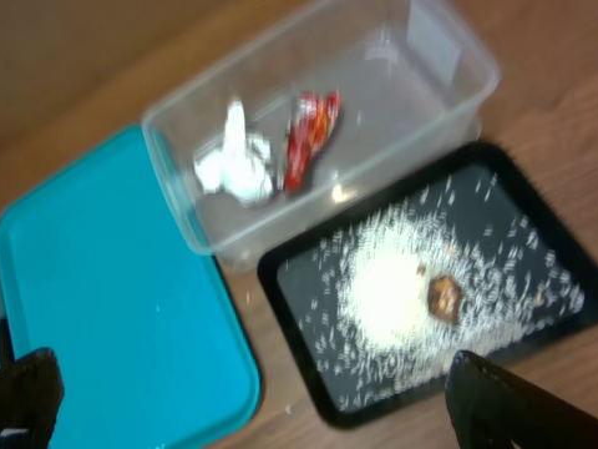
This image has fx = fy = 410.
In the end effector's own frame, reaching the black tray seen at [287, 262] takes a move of 1.4 inches to the right, 6.2 inches down and 12.7 inches forward.
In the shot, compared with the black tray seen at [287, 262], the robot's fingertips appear lower.
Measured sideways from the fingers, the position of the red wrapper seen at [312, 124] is 2.6 inches to the right.
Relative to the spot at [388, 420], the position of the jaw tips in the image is higher.
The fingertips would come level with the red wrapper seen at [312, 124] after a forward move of 15.5 inches.
